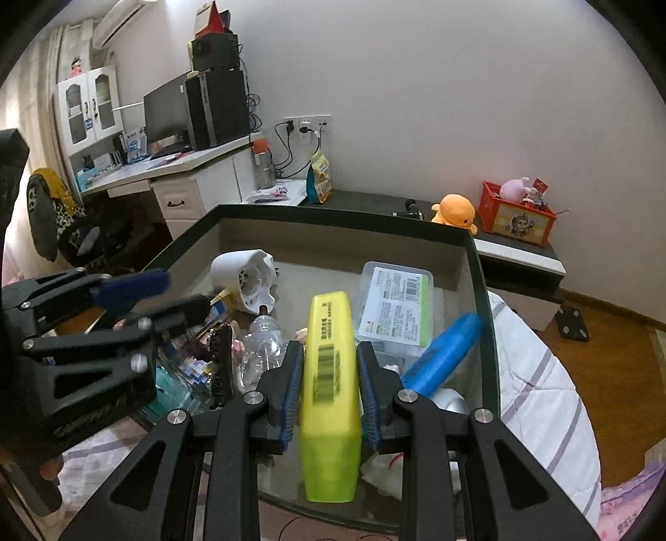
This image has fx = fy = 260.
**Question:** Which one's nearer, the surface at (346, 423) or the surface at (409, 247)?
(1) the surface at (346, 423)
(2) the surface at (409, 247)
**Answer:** 1

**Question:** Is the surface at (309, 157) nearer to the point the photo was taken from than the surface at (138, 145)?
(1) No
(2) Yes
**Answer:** 2

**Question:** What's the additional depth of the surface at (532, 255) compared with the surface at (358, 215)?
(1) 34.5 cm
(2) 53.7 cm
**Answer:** 2

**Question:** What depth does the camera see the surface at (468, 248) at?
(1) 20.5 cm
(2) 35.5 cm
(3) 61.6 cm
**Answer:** 1

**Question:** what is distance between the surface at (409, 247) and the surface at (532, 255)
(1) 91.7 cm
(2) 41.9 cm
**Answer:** 1

